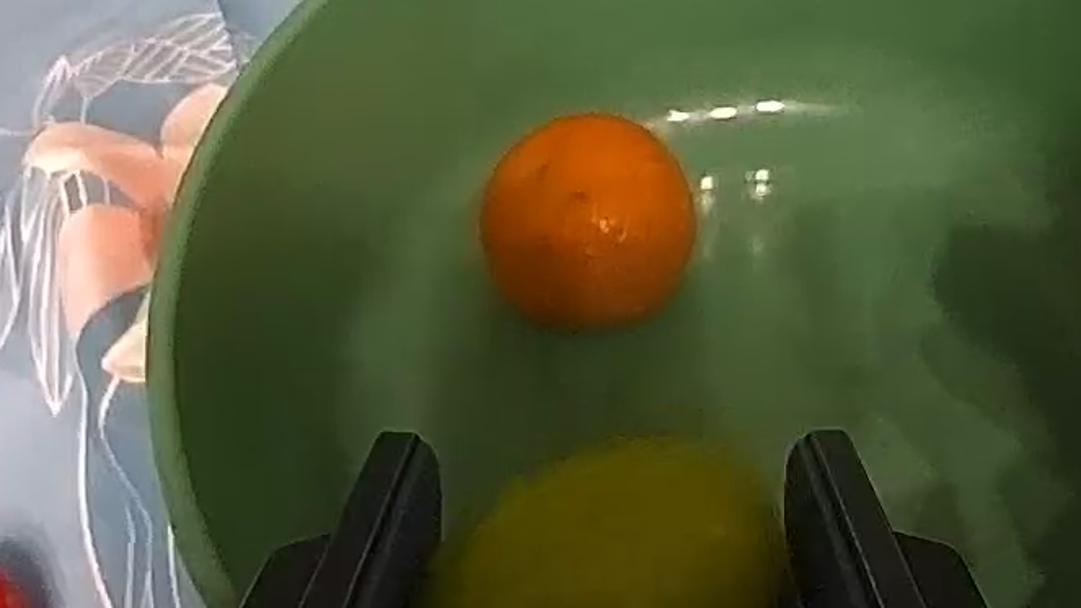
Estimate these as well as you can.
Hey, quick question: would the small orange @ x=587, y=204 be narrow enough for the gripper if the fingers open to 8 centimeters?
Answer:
Yes
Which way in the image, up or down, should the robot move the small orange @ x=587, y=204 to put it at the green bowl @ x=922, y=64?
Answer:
up
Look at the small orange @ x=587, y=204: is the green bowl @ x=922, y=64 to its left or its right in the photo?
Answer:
right
